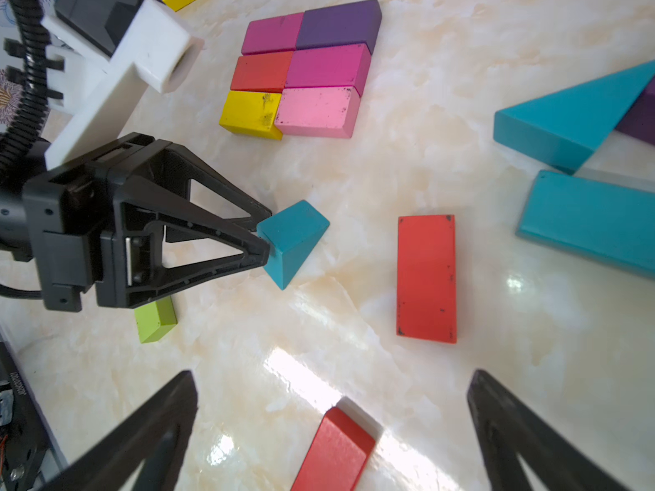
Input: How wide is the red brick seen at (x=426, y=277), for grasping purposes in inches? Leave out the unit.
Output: 1.2
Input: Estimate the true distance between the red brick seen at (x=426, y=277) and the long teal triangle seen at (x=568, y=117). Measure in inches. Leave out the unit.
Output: 3.5
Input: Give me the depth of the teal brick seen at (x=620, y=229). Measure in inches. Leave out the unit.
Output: 4.6
